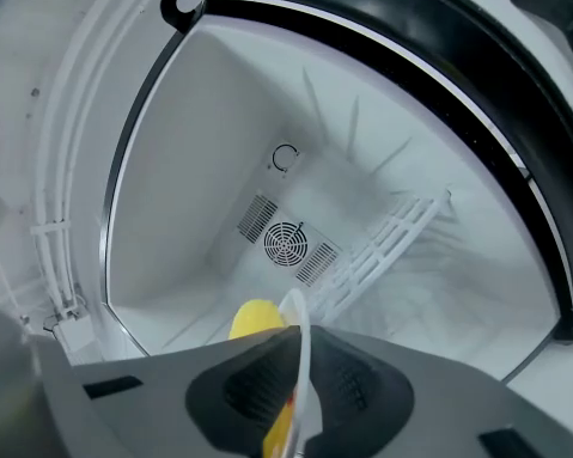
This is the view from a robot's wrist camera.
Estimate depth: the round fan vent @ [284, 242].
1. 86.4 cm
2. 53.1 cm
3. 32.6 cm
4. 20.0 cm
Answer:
3
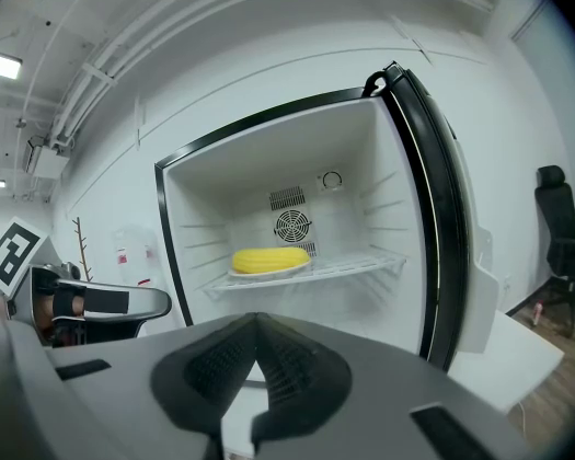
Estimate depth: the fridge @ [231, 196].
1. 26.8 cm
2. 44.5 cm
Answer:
2
